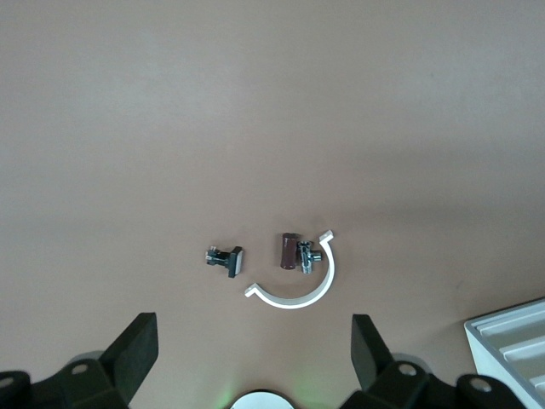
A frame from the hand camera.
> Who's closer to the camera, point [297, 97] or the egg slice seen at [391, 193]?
Egg slice not found.
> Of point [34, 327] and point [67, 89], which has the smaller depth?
point [67, 89]
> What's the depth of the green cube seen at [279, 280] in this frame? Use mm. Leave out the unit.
Can't see any green cube.
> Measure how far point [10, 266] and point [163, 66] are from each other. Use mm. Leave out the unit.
491
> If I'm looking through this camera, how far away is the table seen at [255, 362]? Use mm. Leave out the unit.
679
